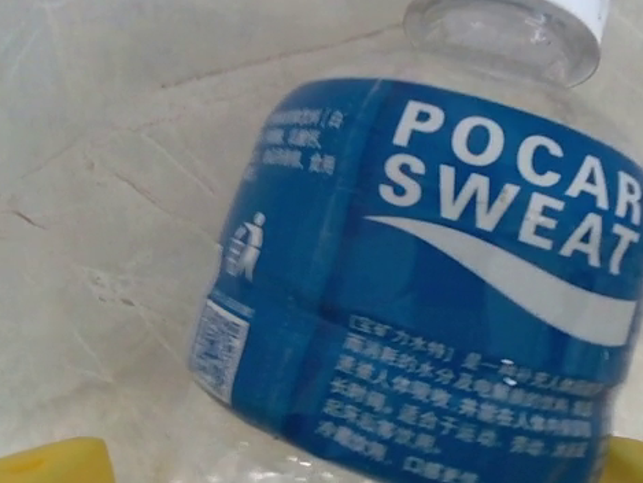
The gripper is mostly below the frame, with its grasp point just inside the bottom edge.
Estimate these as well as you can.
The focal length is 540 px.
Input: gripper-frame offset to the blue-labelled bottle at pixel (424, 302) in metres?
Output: right: 0.009, up: 0.040, back: 0.013
